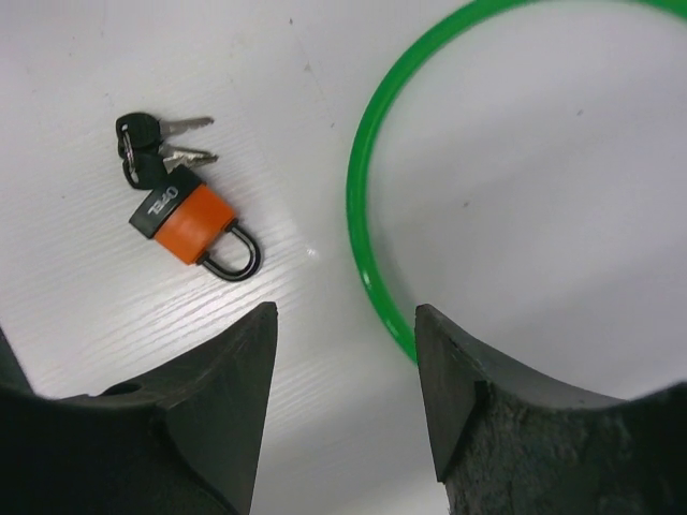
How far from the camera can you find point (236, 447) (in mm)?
97

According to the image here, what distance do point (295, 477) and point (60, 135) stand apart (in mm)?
257

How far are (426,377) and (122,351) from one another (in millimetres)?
211

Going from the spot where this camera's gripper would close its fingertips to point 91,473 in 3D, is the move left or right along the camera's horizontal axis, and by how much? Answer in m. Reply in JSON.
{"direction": "left", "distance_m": 0.029}

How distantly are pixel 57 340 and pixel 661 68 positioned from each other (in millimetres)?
419

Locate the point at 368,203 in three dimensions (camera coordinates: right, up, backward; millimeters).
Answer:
(13, 37, -262)

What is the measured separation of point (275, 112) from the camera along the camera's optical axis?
256 mm

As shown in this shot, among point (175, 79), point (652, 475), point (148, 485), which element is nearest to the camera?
point (652, 475)

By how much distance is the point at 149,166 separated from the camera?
0.799ft

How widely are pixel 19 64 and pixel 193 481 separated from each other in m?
0.289

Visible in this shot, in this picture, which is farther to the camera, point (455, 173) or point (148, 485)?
point (455, 173)

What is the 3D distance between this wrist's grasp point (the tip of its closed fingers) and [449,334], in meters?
0.048

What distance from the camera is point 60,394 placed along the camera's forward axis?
258 millimetres

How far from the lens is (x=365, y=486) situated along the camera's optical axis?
0.270 metres

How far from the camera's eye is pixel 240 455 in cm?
10.0

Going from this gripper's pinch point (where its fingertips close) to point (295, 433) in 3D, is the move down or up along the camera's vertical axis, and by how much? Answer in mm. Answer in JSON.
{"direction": "down", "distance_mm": 90}

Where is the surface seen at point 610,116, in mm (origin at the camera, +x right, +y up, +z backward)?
(169, 94, -267)

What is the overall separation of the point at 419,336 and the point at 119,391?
9.1 cm

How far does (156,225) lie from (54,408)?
20.9cm

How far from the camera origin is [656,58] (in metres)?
0.267

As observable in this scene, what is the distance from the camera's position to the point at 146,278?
0.844 feet

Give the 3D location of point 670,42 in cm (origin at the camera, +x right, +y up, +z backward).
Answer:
(20.7, 14.1, -26.6)

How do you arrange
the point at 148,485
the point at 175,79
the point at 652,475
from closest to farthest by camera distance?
the point at 652,475 < the point at 148,485 < the point at 175,79

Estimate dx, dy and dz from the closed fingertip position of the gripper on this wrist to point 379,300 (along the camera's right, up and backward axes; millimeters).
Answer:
(20, -5, -104)

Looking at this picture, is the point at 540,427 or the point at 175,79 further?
the point at 175,79

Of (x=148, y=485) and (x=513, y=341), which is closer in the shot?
(x=148, y=485)

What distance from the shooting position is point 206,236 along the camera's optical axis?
0.238 m
